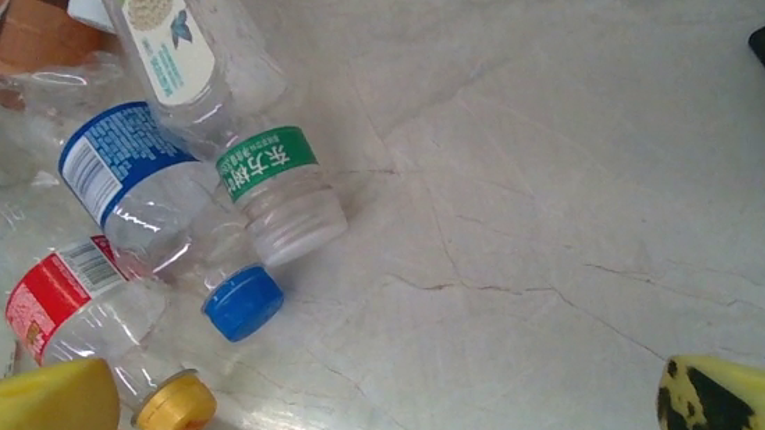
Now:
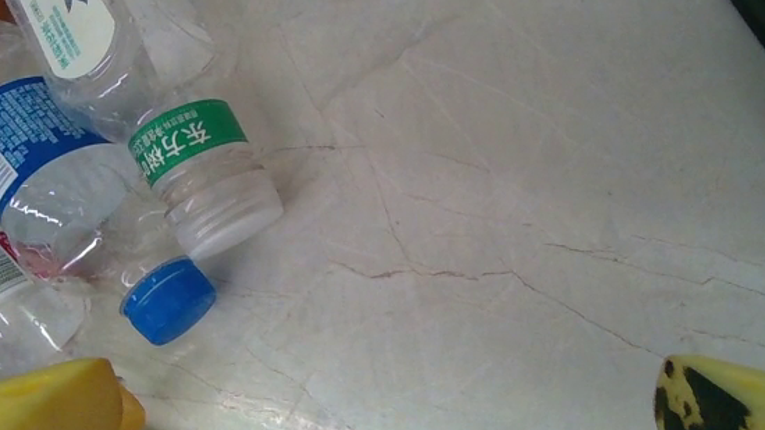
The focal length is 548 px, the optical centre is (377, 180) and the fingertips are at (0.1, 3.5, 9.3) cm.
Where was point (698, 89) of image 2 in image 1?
[725, 131]
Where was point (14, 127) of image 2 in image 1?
[119, 144]
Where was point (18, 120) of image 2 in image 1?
[123, 139]
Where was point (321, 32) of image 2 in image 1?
[385, 69]
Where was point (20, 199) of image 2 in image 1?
[122, 207]
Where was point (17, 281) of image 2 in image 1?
[113, 279]
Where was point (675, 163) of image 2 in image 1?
[703, 196]
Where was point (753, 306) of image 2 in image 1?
out of view
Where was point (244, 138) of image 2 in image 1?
[315, 161]
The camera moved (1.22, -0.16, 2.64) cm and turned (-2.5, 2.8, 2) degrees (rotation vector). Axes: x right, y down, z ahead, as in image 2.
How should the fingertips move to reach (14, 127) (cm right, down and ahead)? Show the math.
In image 1: (119, 144)
Lens distortion: small
Without the rotation = (119, 144) rotated by (2.5, -2.8, -2) degrees = (83, 128)
Shift in x = 83 − 14 = 69 px
Pixels from centre = 83 − 377 = -294 px
Depth = (focal length × move right − pixels from centre × move ahead) / shift = (548 × 1.22 − (-294) × 2.64) / 69 = (668.56 − (-776.16)) / 69 = 1444.72 / 69 = 20.9 cm
Right of the camera ≈ -14.0 cm
Down from the camera ≈ -2.0 cm
From the fingertips = (right, down, depth) − fingertips = (-14.0, -2.0, 20.9) − (0.1, 3.5, 9.3) = (-14.1, -5.5, 11.6) cm
Between the fingers? no
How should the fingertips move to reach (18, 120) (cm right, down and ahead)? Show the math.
In image 1: (123, 139)
Lens distortion: small
Without the rotation = (123, 139) rotated by (2.5, -2.8, -2) degrees = (87, 123)
Shift in x = 87 − 18 = 69 px
Pixels from centre = 87 − 377 = -290 px
Depth = (focal length × move right − pixels from centre × move ahead) / shift = (548 × 1.22 − (-290) × 2.64) / 69 = (668.56 − (-765.6)) / 69 = 1434.16 / 69 = 20.8 cm
Right of the camera = (x − centre x) × depth / focal length = (18 − 377) × 20.8 / 548 = -13.6 cm
Down from the camera = (y − centre y) × depth / focal length = (120 − 180) × 20.8 / 548 = -2.3 cm
From the fingertips = (right, down, depth) − fingertips = (-13.6, -2.3, 20.8) − (0.1, 3.5, 9.3) = (-13.7, -5.8, 11.5) cm
Between the fingers? no
